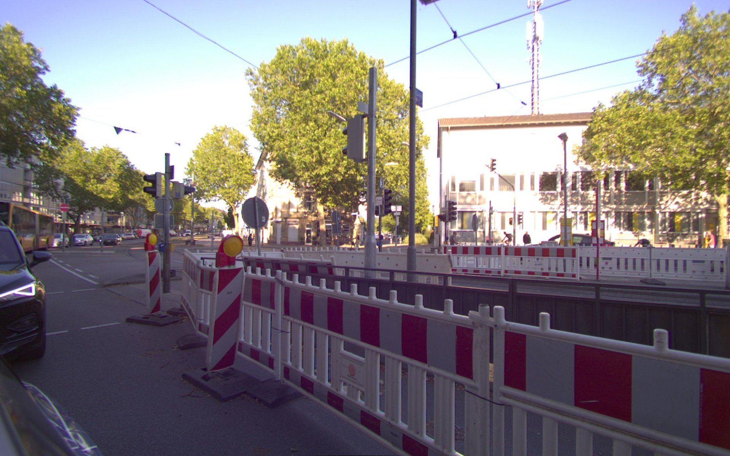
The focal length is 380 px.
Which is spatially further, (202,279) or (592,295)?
(592,295)

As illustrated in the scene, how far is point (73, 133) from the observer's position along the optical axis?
3501cm

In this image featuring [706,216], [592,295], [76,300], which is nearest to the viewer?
[76,300]

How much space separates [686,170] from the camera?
27.9m

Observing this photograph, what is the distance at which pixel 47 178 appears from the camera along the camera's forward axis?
6002 cm

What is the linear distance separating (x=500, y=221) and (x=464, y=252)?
2711cm

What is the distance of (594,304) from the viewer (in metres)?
8.41

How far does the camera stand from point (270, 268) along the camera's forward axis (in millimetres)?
6007

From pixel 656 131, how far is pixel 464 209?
1658 cm

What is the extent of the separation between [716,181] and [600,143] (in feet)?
32.6

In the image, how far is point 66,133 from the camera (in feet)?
115

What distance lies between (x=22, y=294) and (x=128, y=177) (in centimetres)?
7786

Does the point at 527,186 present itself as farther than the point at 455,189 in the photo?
No

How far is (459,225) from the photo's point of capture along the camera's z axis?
126ft

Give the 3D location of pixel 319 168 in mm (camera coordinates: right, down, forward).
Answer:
(-3687, -5206, 35186)

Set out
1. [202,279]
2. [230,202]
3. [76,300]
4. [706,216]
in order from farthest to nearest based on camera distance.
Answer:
1. [230,202]
2. [706,216]
3. [76,300]
4. [202,279]

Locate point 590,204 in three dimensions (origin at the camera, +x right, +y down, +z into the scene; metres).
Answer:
(21.84, -2.06, 35.82)

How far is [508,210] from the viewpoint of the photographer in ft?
122

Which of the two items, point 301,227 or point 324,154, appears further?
point 301,227

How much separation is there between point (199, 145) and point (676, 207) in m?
66.2

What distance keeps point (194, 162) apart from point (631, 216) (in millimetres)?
59567

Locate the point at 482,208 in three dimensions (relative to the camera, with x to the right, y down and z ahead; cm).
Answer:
(1216, -180, 3751)

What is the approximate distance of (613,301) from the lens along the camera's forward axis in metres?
8.79
